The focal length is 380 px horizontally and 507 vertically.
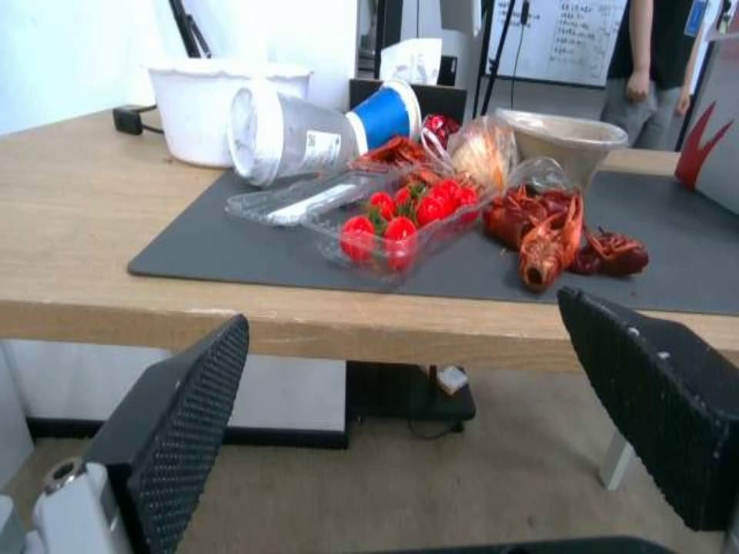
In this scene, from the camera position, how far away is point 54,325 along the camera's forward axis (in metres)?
0.22

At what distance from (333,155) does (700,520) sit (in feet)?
1.38

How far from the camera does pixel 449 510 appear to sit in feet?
3.28

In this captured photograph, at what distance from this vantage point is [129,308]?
8.73 inches

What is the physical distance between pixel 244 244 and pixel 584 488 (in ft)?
3.83

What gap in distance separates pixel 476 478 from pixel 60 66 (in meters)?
1.25

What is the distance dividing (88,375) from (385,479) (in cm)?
85.2

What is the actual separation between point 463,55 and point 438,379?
1967 millimetres

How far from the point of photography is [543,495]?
41.64 inches

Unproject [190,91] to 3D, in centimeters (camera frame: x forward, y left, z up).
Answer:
(41.7, 20.7, 16.7)

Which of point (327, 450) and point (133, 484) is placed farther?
point (327, 450)

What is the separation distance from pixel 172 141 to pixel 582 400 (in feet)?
4.75

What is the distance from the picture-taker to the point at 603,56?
242.5cm

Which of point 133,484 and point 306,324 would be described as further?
point 306,324

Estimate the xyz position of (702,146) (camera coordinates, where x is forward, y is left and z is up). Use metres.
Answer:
(0.535, -0.477, 0.153)

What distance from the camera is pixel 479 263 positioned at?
0.996ft

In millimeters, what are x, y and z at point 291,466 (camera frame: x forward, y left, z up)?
(1058, 230, -386)

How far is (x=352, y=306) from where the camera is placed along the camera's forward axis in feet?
0.80

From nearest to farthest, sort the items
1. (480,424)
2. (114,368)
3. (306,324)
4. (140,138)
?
(306,324) → (140,138) → (114,368) → (480,424)

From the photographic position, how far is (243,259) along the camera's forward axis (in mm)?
277

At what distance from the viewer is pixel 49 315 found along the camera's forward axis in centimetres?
22.1

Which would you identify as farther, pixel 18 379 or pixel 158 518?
pixel 18 379

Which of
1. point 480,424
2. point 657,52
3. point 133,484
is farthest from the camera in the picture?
point 657,52
